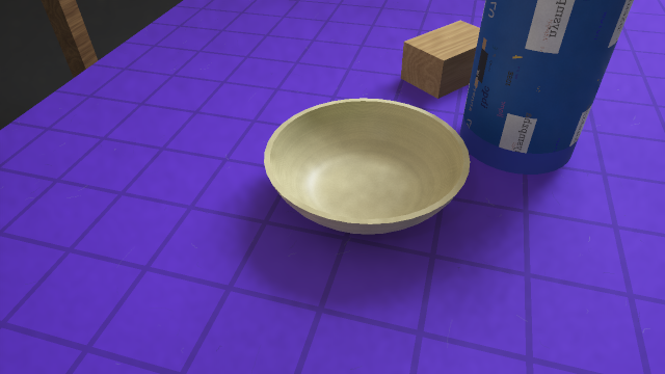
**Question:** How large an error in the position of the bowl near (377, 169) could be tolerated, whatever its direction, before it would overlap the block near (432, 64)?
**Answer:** 6.1 cm

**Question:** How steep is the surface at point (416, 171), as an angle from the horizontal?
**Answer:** 28 degrees

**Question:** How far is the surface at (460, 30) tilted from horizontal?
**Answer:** 0 degrees

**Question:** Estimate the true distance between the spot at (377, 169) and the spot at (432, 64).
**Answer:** 10.1 cm

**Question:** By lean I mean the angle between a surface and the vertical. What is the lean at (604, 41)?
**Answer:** 0 degrees

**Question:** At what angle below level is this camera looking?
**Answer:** 41 degrees

